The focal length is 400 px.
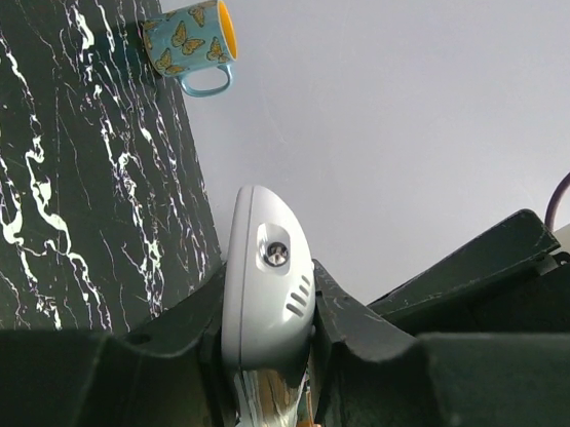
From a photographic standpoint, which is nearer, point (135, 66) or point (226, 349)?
point (226, 349)

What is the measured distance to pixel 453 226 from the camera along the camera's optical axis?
760 mm

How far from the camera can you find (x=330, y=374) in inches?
2.84

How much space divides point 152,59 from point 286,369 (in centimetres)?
57.2

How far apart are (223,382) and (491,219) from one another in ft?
2.534

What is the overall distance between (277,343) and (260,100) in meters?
0.698

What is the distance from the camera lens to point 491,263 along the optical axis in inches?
6.98

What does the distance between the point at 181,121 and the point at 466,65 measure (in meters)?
0.493

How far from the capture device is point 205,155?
2.415 ft

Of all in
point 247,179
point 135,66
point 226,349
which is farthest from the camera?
point 247,179

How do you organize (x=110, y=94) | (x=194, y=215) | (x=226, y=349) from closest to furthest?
(x=226, y=349)
(x=110, y=94)
(x=194, y=215)

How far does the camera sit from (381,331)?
0.080 m

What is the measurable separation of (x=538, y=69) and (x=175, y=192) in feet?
2.074

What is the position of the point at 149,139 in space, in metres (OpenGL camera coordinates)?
(-0.180, 0.099, -0.526)

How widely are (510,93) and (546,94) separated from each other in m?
0.058

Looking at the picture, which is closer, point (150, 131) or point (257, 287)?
point (257, 287)

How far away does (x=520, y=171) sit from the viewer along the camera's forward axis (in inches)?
28.39

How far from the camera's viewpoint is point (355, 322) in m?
0.085

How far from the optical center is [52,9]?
368mm

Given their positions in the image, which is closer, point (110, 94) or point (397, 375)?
point (397, 375)

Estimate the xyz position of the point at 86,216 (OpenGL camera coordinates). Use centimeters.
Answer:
(-18.5, -0.2, -36.9)

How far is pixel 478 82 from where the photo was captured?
691 mm

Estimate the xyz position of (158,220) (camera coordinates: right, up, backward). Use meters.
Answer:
(-0.163, -0.009, -0.514)
